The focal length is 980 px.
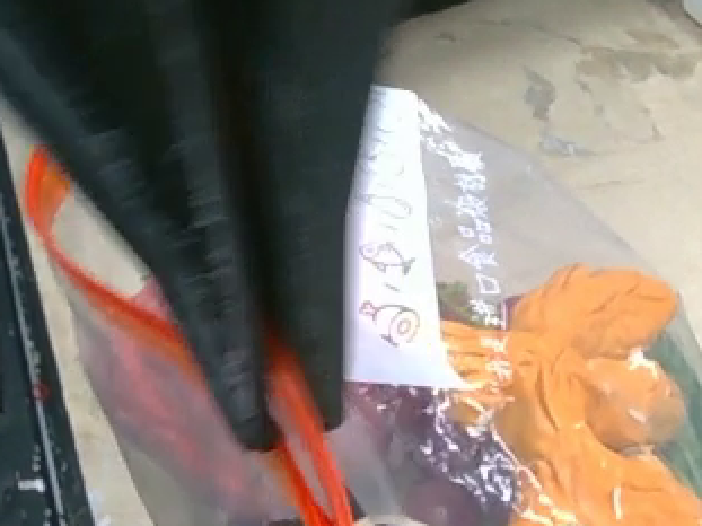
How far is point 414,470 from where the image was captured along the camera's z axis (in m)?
0.196

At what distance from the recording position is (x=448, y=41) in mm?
532

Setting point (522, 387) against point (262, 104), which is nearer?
point (262, 104)

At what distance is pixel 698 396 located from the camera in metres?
0.252

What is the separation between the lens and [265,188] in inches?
4.39

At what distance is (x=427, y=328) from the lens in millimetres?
211

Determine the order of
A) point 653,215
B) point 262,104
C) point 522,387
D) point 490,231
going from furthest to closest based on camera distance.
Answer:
1. point 653,215
2. point 490,231
3. point 522,387
4. point 262,104

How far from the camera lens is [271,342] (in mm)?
128

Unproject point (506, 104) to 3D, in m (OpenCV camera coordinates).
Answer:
(0.078, -0.078, 0.491)

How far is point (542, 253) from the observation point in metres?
0.253

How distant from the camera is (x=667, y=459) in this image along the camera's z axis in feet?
0.762

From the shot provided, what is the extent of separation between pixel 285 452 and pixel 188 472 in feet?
0.168

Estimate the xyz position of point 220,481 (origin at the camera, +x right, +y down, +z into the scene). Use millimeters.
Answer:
(-23, 39, 171)

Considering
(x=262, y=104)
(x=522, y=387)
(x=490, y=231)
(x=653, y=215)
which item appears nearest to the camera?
(x=262, y=104)

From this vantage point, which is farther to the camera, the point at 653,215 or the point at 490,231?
the point at 653,215

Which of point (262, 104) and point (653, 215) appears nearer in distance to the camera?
point (262, 104)

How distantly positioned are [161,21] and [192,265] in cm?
3.1

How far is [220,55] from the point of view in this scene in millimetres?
102

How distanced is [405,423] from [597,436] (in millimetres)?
52

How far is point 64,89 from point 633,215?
0.368 meters

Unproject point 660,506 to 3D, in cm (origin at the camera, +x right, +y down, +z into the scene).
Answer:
(6.9, 5.4, 21.5)

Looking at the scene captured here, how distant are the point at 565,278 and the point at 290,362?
135 mm

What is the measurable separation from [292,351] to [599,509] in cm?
10.9
